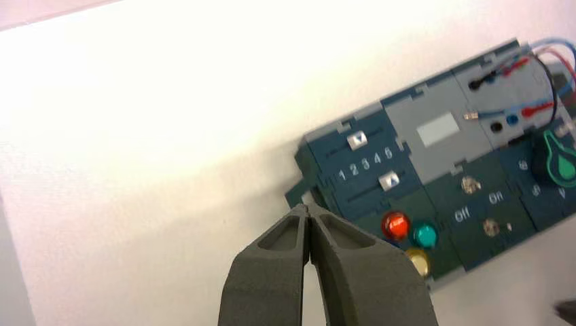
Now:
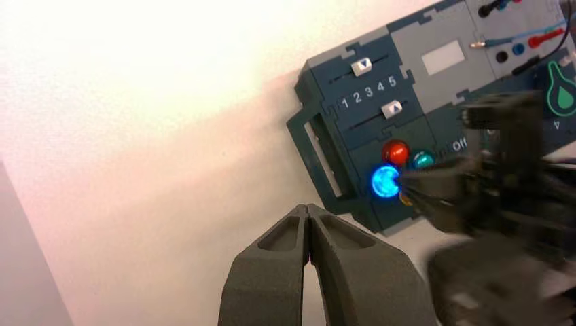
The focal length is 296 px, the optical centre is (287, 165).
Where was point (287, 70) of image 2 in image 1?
[287, 140]
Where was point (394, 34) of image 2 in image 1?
[388, 108]
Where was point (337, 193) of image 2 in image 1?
hidden
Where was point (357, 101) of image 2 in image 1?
[354, 173]
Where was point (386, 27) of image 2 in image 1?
[380, 102]
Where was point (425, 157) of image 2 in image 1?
[427, 228]
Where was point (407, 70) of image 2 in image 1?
[403, 143]
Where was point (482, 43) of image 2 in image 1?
[475, 115]
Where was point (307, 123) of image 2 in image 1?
[305, 195]
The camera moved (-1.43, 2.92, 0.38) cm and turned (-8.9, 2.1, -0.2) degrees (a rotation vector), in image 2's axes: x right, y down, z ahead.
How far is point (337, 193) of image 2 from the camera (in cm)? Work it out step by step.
Same point in image 1: hidden, so can't triangulate
Depth ~ 37.4 cm
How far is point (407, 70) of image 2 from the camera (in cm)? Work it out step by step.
Same point in image 1: (403, 143)
Lens distortion: small
Without the rotation = (403, 143) rotated by (8.9, -2.1, 0.2) degrees = (393, 97)
Disparity in y = 97 - 70 = 27 px
Pixels from centre = 97 - 165 = -68 px
Depth = (focal length * move down - pixels from centre * move ahead) / disparity = (296 * 2.92 - (-68) * 0.38) / 27 = (864.32 - (-25.84)) / 27 = 890.16 / 27 = 33.0 cm
